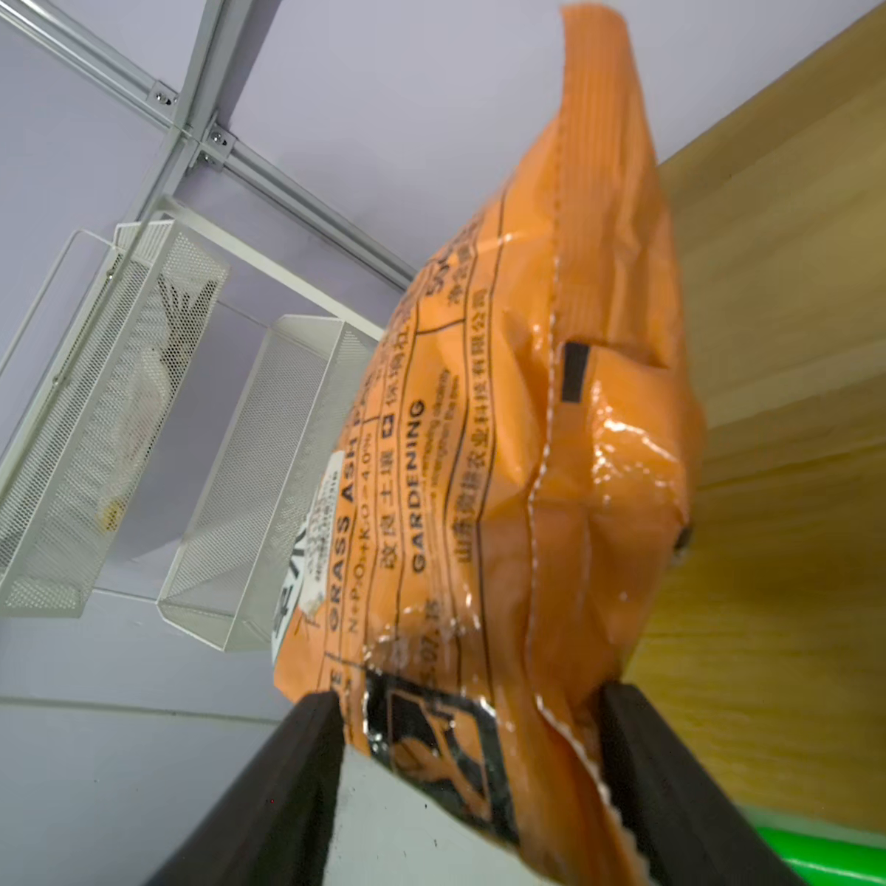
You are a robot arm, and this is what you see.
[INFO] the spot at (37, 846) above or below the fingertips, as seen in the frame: below
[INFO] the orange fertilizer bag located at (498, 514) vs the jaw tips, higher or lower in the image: higher
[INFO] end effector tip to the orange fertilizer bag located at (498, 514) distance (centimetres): 4.2
